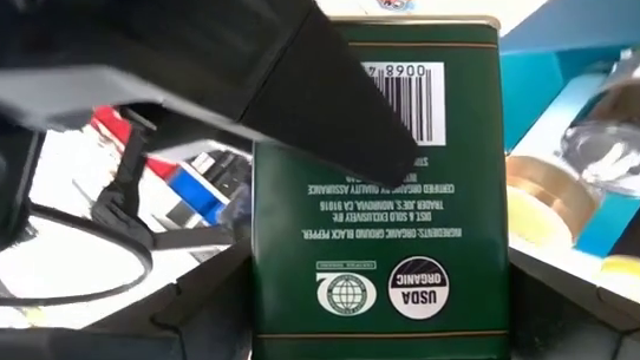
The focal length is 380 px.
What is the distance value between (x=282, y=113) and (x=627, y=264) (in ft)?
0.736

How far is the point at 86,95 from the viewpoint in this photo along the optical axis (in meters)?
0.070

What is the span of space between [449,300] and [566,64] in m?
0.241

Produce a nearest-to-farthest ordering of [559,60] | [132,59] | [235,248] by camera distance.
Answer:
[132,59] < [235,248] < [559,60]

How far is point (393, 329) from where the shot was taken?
0.258 feet

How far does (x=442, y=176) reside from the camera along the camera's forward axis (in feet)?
0.266

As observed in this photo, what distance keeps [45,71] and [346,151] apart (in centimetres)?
5.3

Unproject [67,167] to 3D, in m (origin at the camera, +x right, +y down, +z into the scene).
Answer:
(-2.042, -0.104, 3.187)

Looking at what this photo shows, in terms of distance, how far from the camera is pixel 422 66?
83 mm

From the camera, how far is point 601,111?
144mm

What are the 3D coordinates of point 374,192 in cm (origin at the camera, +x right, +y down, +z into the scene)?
(1.2, 0.3, 8.1)

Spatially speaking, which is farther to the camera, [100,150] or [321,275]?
[100,150]

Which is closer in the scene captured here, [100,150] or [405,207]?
[405,207]

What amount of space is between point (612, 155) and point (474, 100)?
10.3 cm

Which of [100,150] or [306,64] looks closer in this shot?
[306,64]

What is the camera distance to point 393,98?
83 mm

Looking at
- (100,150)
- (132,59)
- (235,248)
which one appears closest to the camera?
(132,59)

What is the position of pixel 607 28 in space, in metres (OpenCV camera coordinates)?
(0.127, -0.067, 0.163)

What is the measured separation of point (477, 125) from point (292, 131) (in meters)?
0.040

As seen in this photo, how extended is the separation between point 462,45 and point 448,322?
6.0 cm

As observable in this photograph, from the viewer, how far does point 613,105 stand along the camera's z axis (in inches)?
5.55

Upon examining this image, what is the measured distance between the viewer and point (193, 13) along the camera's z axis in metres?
0.067

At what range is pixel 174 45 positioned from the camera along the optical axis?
6.7cm
